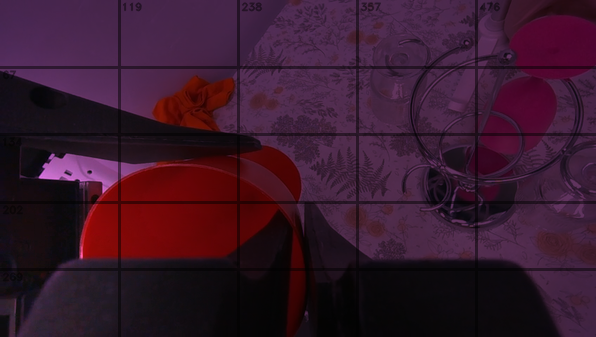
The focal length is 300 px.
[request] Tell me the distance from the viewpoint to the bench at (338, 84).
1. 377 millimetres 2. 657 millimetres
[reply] 2
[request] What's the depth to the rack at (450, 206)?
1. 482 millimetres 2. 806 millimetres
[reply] 1
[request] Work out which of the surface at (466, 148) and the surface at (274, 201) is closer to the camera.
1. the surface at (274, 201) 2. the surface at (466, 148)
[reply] 1
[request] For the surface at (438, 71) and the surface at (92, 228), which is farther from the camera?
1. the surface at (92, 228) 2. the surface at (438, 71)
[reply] 2
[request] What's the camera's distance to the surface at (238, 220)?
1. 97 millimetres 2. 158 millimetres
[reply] 2
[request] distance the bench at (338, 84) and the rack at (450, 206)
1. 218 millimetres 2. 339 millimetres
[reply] 2
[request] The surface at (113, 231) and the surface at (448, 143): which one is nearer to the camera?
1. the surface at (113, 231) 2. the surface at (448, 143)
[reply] 1
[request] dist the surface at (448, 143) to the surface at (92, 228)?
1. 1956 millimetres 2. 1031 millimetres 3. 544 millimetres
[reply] 3
